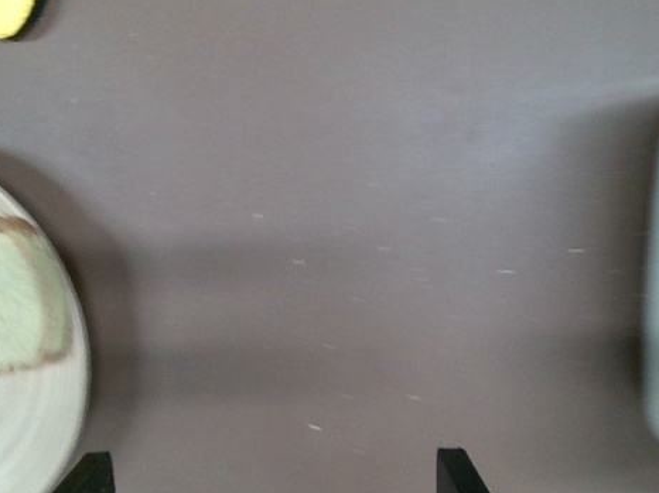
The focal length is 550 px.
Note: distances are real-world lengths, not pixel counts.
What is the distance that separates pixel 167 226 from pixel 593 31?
31.0cm

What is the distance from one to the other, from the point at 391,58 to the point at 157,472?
1.114ft

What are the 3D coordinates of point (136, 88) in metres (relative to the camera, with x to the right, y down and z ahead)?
(-0.133, -0.109, 0.373)

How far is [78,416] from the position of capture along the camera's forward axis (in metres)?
0.37

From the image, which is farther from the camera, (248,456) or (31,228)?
(248,456)

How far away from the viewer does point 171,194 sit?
1.244 feet

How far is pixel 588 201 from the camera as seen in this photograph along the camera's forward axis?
0.37m

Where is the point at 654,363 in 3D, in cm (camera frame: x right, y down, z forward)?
(21.1, 7.6, 35.8)

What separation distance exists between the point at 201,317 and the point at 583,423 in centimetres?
27.7

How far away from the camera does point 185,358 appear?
390 mm

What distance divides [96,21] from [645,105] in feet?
1.21

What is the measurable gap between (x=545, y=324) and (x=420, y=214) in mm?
114

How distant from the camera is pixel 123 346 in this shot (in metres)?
0.39

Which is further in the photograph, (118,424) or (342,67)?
(118,424)

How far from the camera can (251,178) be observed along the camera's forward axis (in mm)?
376

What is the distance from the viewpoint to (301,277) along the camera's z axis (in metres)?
0.38

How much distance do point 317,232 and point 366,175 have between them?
51 mm

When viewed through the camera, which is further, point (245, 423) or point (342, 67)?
point (245, 423)

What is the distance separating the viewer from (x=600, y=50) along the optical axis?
360 mm

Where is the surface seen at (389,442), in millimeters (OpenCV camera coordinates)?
(43, 140, 388)

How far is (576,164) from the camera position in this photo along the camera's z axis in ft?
1.20
